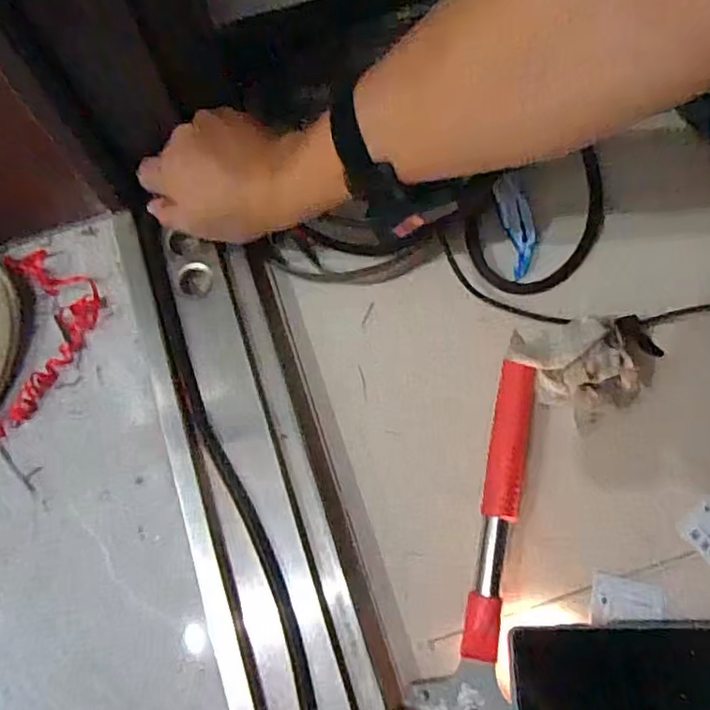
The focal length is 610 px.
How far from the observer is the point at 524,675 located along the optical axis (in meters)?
0.445

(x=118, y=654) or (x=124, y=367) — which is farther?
(x=124, y=367)

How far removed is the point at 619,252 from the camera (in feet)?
1.853

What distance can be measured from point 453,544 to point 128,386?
301 mm

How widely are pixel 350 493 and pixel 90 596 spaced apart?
220mm

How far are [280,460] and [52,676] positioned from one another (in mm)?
237

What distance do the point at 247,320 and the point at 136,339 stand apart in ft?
0.328

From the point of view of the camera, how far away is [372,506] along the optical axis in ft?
1.629

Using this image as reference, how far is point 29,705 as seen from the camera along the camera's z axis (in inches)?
17.54

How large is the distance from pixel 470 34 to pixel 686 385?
407 mm

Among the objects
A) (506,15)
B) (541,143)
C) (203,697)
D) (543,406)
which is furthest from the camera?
(543,406)

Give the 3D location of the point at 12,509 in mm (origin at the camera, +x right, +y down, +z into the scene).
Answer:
(-281, 128, 492)

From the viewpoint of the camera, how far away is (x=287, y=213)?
1.485 ft

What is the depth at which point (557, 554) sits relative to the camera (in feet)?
1.610

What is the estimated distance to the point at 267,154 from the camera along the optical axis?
1.444 ft

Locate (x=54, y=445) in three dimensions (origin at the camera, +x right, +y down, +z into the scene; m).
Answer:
(-0.252, 0.077, 0.506)

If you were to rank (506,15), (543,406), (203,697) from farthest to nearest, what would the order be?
(543,406), (203,697), (506,15)

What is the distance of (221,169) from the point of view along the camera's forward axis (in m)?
0.443

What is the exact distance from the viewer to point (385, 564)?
0.482 meters

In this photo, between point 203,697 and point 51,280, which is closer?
point 203,697

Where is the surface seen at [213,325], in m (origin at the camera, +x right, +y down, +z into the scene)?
(-0.118, -0.023, 0.510)

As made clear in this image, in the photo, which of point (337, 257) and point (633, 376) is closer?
point (633, 376)

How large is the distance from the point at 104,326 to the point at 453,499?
0.335 m
